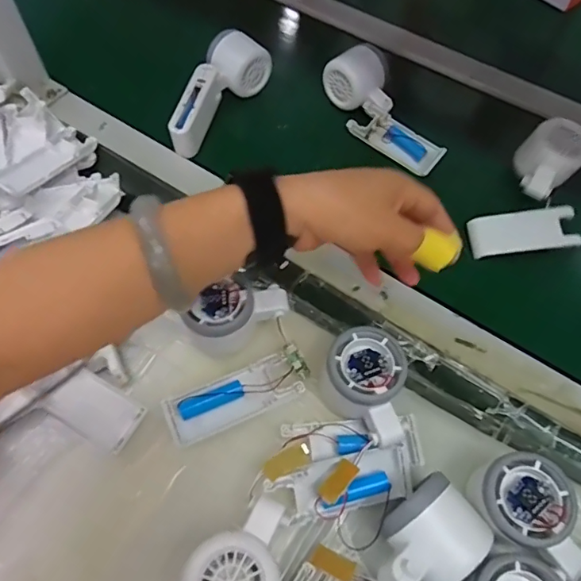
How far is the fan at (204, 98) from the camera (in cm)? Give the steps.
Edge pixels: (253, 39), (182, 157)
Actual span ≈ 15.1 cm
Apparent span = √((253 - 182)² + (157 - 39)²) = 138 px
Focal length ≈ 500 px
Depth = focal length · actual span / apparent span = 500 · 15.1 / 138 = 54.7 cm
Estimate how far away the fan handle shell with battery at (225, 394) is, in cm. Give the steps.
Edge pixels: (168, 426), (301, 367)
Actual span ≈ 11.3 cm
Apparent span = √((301 - 168)² + (426 - 367)²) = 145 px
Depth = focal length · actual span / apparent span = 500 · 11.3 / 145 = 39.0 cm
